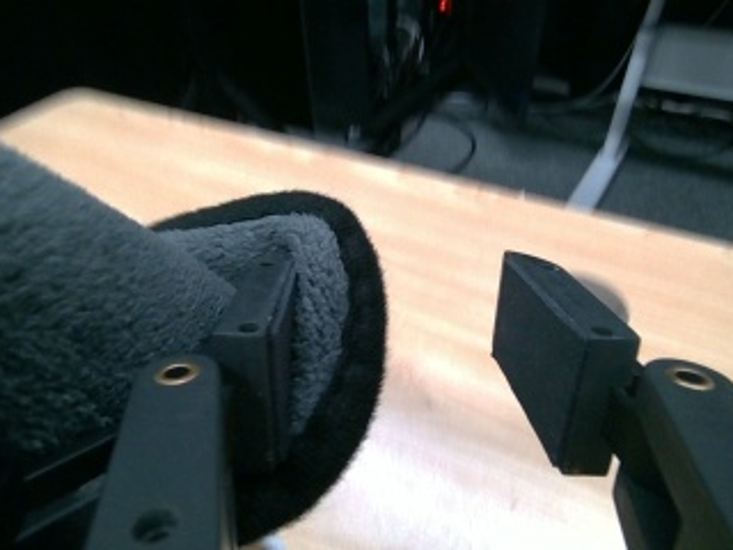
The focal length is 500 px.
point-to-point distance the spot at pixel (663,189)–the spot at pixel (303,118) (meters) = 1.03
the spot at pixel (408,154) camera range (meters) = 1.59
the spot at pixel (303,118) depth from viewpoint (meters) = 1.49
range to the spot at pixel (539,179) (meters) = 1.43
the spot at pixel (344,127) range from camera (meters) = 1.49
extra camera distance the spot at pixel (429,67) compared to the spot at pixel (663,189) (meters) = 0.36
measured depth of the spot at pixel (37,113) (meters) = 0.51
